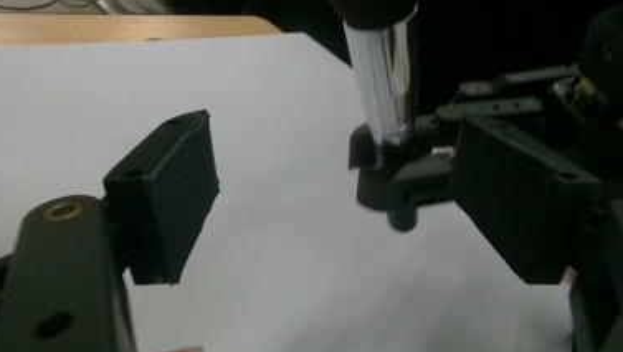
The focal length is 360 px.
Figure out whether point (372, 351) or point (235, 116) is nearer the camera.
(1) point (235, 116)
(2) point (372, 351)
(2)
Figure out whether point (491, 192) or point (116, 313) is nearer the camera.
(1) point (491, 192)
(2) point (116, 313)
(2)
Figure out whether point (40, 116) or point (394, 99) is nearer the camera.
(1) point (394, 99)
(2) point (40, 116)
(1)
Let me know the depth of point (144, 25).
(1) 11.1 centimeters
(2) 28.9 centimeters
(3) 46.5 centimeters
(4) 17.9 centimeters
(3)
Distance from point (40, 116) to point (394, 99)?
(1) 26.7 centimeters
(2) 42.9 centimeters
(1)
